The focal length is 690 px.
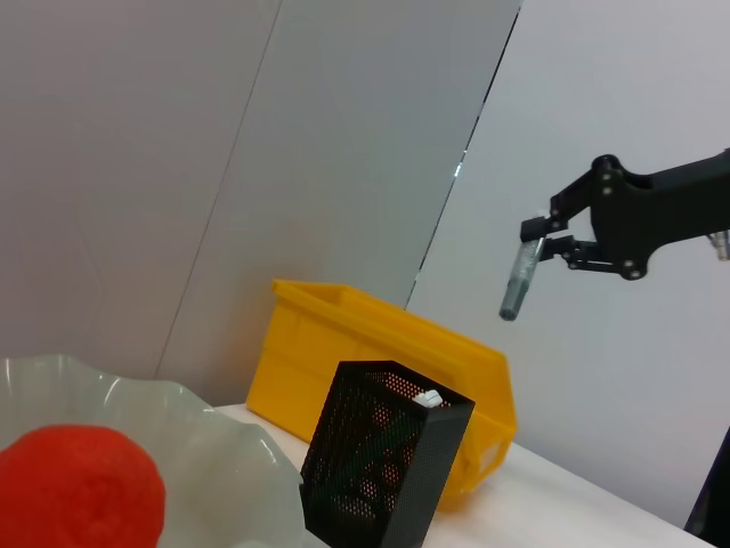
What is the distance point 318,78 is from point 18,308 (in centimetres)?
31.3

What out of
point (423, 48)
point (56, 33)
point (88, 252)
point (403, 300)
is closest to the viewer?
point (56, 33)

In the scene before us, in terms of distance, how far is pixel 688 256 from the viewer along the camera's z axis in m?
0.794

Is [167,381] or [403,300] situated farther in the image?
[403,300]

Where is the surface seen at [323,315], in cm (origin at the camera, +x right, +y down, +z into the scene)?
(-2.8, 3.3, 57.0)

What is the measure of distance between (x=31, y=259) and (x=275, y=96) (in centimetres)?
23.6

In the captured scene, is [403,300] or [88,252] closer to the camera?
[88,252]

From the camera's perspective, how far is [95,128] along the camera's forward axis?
45.1cm

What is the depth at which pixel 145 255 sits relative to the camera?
0.522 meters

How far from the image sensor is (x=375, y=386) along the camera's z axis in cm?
43.1

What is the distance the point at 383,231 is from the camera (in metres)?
0.799

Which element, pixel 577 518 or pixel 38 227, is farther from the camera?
pixel 577 518

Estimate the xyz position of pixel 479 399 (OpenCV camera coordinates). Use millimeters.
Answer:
(115, 115, 653)

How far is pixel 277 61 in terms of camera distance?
0.565 m

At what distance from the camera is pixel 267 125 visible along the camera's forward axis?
1.903 feet

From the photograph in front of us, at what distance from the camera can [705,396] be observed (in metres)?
0.788

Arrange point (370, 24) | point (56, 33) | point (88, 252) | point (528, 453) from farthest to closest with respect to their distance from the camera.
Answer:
1. point (528, 453)
2. point (370, 24)
3. point (88, 252)
4. point (56, 33)

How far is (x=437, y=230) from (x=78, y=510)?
0.665 meters

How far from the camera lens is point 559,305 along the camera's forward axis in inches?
33.36

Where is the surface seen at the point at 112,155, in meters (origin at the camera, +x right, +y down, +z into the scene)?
(-0.164, -0.080, 0.468)

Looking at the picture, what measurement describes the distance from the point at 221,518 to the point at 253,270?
0.281 m

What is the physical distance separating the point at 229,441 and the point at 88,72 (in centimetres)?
24.4

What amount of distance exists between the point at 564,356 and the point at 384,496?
1.591 ft
